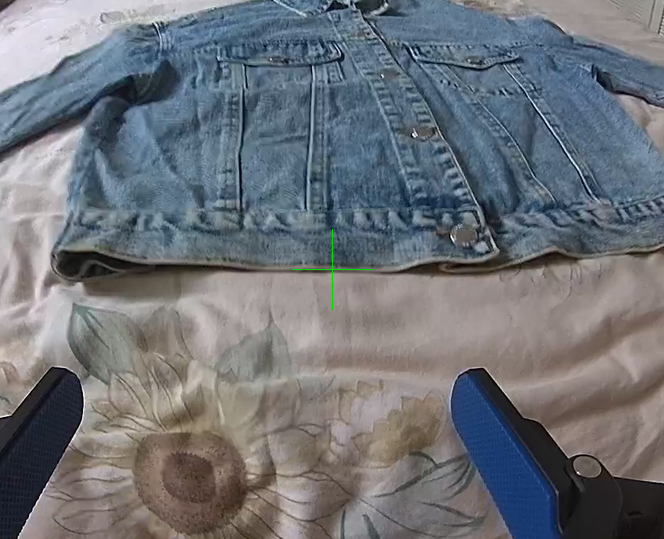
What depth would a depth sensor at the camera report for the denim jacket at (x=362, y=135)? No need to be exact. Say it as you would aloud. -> Two hundred eighty-five millimetres.
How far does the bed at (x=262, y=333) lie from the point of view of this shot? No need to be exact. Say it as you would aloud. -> One hundred ninety-three millimetres.
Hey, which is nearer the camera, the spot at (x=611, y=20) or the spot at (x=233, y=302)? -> The spot at (x=233, y=302).
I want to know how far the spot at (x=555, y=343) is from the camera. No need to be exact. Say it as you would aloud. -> One hundred eighty-seven millimetres.
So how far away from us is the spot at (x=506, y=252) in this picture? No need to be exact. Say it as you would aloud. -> Two hundred twenty-one millimetres.
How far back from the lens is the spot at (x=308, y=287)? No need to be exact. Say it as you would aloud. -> Two hundred eight millimetres.
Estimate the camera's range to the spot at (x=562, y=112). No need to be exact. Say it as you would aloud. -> Three hundred nineteen millimetres.
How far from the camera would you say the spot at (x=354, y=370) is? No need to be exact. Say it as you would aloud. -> One hundred eighty-one millimetres.
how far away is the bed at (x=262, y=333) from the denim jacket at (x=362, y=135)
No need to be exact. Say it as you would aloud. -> One hundred fifty-nine millimetres.
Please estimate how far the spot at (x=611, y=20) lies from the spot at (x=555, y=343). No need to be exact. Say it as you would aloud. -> Seven hundred forty-seven millimetres.
